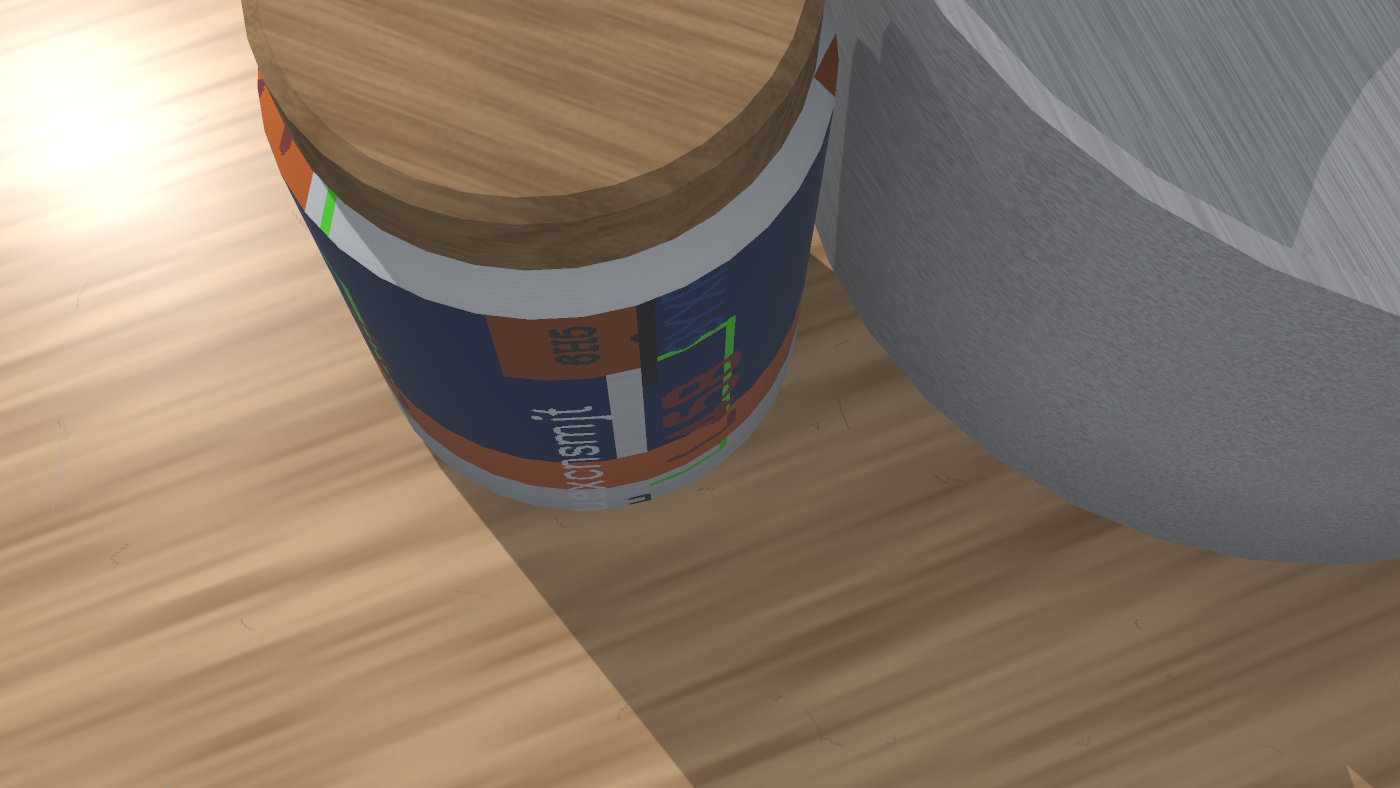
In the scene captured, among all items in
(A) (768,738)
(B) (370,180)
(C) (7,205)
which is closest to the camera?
(B) (370,180)

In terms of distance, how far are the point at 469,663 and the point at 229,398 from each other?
0.195 ft

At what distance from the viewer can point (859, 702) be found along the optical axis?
24.4cm

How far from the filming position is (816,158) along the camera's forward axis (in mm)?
184

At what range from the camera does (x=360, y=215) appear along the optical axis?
0.578 feet

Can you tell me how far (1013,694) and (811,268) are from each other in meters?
0.077

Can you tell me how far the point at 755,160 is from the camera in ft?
0.557

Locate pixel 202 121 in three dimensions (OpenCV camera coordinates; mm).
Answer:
(-86, -47, 277)

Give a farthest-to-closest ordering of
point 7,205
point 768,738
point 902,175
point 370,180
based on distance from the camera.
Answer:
point 7,205, point 768,738, point 902,175, point 370,180

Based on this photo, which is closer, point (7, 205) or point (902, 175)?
point (902, 175)

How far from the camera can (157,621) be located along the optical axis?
247 millimetres

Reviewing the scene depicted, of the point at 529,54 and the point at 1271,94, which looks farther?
the point at 1271,94

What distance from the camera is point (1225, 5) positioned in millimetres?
282

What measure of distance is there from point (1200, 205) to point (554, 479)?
104 millimetres

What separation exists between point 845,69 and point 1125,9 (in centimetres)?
8.8

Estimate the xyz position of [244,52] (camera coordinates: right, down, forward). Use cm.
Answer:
(-8.0, -6.0, 28.2)

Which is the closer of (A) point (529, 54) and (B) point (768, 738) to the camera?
(A) point (529, 54)

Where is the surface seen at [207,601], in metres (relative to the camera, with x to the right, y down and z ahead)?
(-0.076, 0.032, 0.249)

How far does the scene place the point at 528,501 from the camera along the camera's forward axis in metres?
0.247

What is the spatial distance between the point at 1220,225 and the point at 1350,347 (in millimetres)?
21

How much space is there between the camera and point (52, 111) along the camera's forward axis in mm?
278

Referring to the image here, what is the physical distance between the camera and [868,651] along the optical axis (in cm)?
24.7
